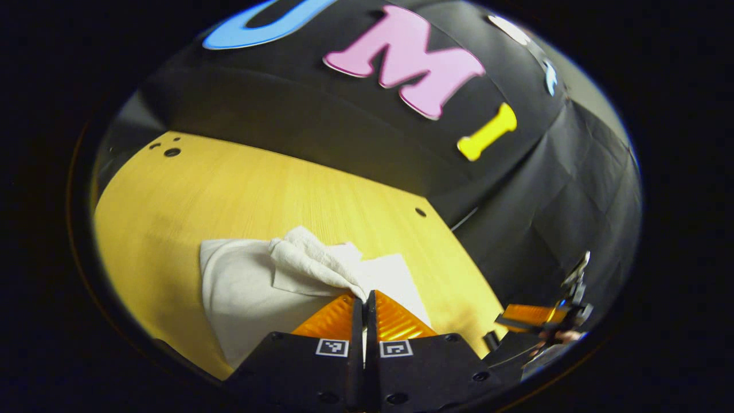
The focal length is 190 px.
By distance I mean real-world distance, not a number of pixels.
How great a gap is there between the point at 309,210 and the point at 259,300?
0.955 feet

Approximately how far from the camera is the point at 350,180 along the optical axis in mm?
603

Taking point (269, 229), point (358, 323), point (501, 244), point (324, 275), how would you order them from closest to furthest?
point (358, 323) → point (324, 275) → point (269, 229) → point (501, 244)

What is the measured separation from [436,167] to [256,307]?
0.693m

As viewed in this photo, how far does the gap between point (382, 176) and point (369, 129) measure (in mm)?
237

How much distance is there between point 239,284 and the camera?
12.6cm

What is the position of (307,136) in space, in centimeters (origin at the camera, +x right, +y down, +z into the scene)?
(-15.8, -22.5, 43.9)

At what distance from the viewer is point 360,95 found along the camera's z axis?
0.348 m

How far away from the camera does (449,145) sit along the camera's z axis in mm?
553

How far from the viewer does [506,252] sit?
0.674 meters

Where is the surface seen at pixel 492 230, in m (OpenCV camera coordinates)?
(0.621, 0.117, 0.748)

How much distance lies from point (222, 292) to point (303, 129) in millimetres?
443

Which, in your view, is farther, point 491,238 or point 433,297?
point 491,238

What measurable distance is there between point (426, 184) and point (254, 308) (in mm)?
742

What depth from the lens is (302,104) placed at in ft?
1.115

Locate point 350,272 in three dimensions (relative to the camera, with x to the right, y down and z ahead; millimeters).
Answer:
(-12, 53, 129)

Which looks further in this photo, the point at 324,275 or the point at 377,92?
the point at 377,92

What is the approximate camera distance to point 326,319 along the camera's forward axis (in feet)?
0.276

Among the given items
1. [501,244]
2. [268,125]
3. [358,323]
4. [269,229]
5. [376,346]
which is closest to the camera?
[376,346]

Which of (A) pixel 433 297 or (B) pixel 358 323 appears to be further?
(A) pixel 433 297

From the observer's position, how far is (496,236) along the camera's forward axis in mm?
731

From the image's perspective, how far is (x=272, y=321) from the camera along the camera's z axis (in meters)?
0.114

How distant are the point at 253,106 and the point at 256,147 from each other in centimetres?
15.8
